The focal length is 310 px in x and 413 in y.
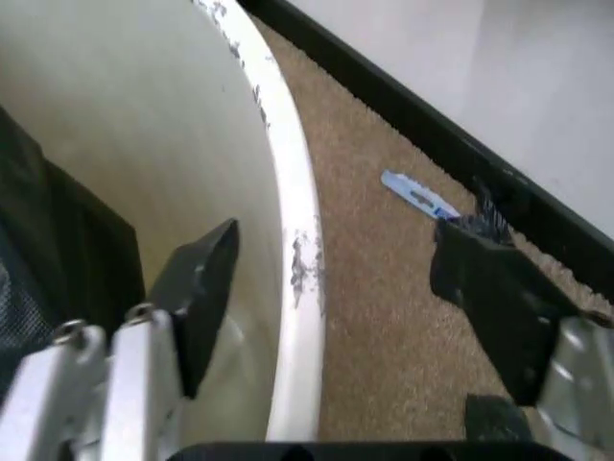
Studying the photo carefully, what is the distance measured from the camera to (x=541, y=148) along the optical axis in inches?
11.91
